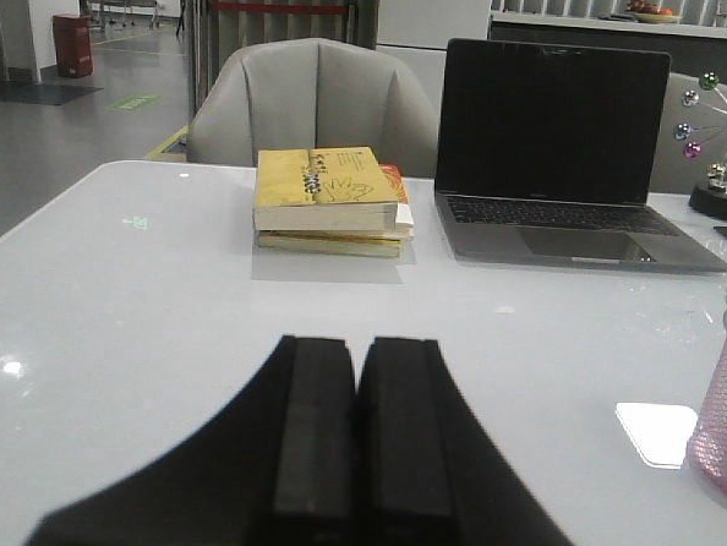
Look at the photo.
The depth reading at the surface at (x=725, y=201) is 852 millimetres.
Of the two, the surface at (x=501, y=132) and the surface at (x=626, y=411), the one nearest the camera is the surface at (x=626, y=411).
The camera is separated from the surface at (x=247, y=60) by 1139 millimetres.
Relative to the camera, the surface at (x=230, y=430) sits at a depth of 86 millimetres.
